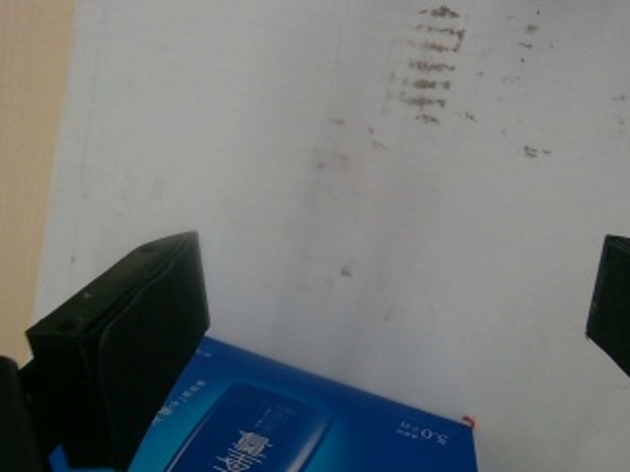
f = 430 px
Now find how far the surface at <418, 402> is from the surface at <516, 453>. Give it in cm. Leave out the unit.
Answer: 7.5
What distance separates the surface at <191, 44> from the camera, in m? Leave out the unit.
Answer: 0.308
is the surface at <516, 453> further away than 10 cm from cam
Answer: Yes.
